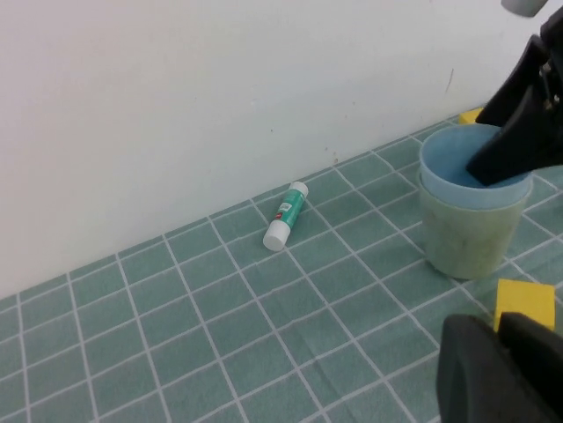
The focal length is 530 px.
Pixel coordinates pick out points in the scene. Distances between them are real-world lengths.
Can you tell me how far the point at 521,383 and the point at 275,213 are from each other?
466 mm

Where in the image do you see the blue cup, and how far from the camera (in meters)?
(457, 167), 0.397 meters

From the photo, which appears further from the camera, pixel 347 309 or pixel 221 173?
pixel 221 173

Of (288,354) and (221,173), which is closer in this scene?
(288,354)

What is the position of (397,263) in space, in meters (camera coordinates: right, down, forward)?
(0.097, 0.040, 0.458)

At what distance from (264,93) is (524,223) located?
0.854 feet

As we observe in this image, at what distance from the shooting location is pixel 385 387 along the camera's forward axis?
37.0cm

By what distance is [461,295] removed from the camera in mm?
418

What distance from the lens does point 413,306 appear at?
419 mm

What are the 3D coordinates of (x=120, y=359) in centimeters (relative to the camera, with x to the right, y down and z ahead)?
(-13.1, 11.5, 43.3)

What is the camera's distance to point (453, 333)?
0.10 m

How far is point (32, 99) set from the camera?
0.43 meters

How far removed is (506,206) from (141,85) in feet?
0.99

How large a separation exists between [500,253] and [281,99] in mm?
244

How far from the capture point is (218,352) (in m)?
0.42

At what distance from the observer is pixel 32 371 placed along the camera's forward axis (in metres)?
0.44

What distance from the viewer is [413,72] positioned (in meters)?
0.56
